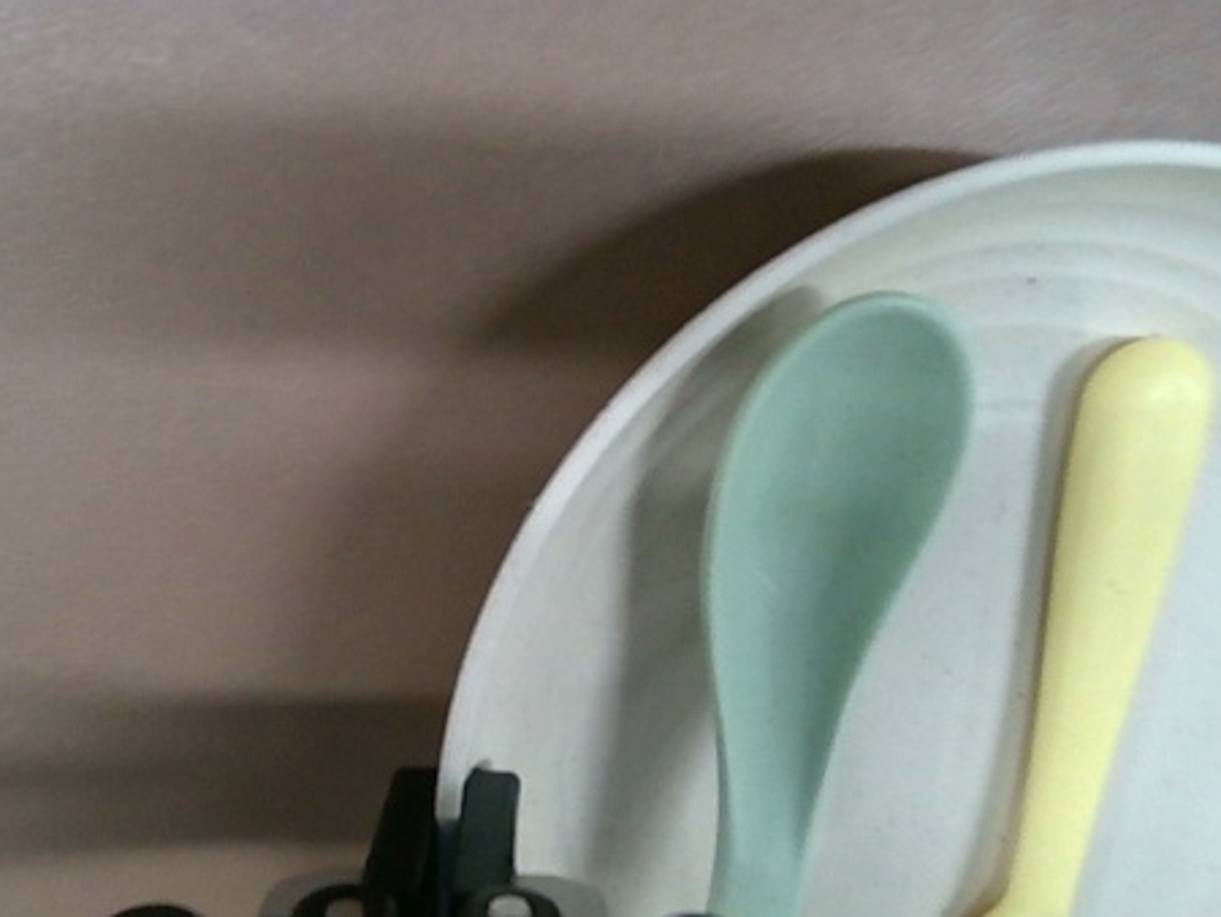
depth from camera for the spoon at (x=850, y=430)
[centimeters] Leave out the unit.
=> 15.2
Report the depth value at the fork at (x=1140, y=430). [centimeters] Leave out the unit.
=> 16.8
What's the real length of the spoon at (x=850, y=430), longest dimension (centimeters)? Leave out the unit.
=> 8.1
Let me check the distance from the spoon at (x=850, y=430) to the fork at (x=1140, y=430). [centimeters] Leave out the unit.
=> 5.4
